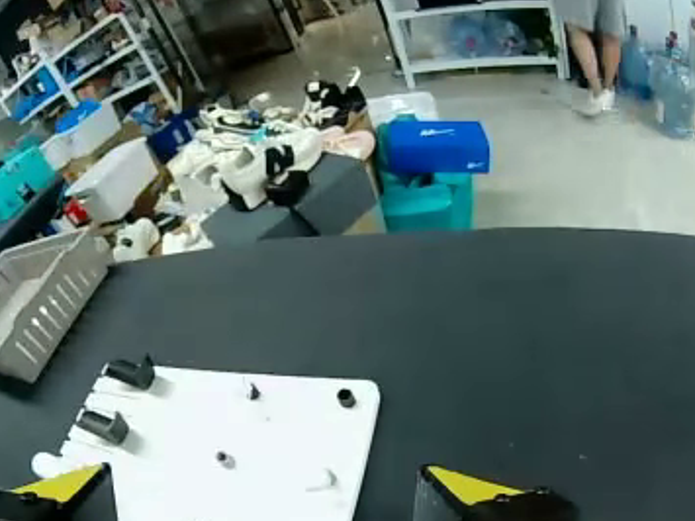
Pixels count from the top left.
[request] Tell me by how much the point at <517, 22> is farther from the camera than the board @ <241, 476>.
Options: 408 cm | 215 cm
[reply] 215 cm
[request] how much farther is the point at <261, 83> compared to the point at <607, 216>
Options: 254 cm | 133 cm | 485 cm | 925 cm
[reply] 254 cm
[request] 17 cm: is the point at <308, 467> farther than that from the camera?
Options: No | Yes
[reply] Yes
